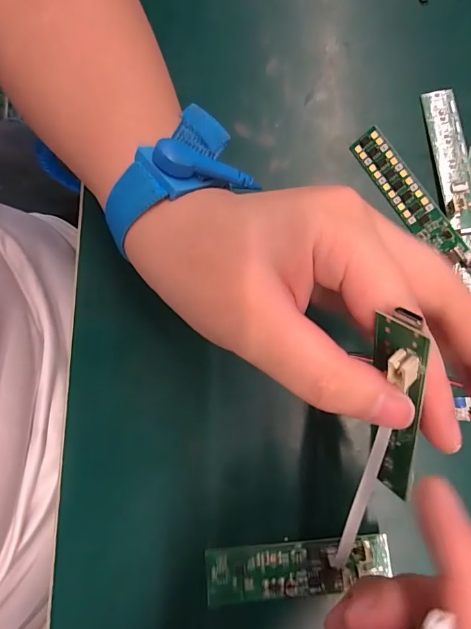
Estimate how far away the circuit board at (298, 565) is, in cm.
18.2
